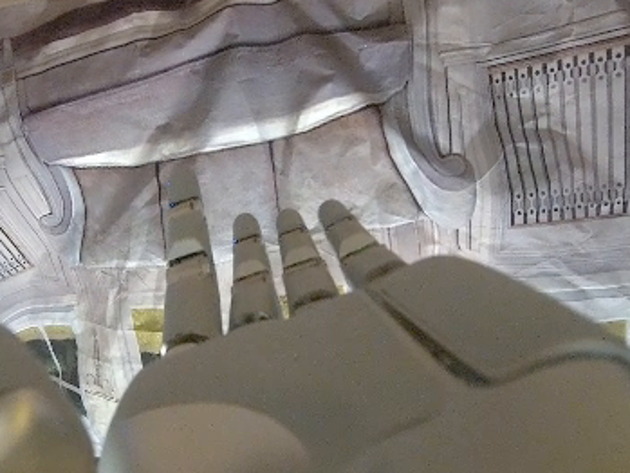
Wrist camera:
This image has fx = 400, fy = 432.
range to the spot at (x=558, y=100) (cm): 54.4
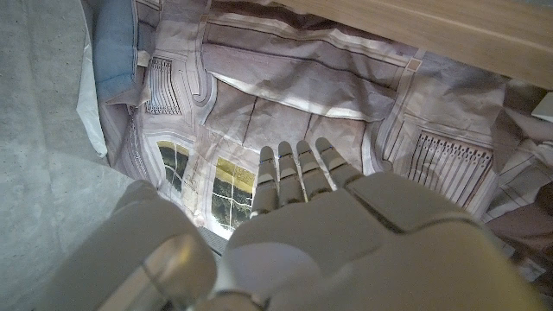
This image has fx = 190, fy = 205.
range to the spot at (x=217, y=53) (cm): 57.3
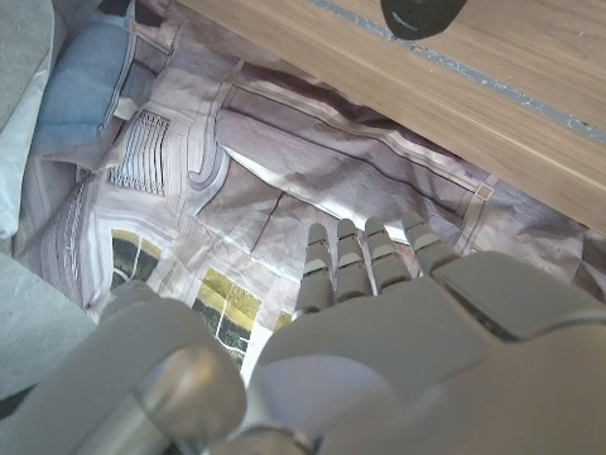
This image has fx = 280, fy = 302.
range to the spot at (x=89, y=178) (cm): 82.0
